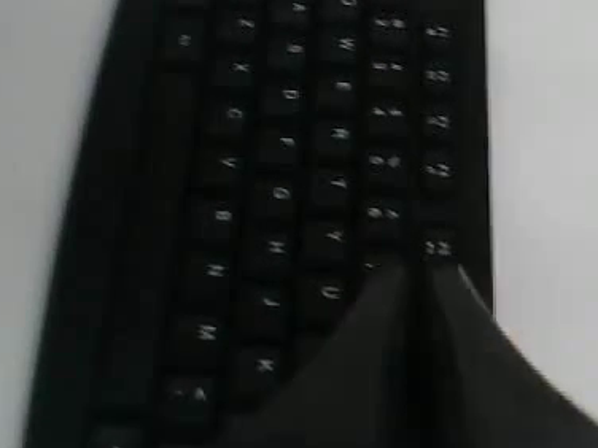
how much left or right till im lined up with the keyboard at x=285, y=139
Answer in a sentence.
The sideways correction needed to align the end effector with the keyboard is 0.043m to the left.
How far is the keyboard from me, looking through this camera? Answer in a sentence.
From the viewpoint of this photo, the keyboard is 0.277m away.
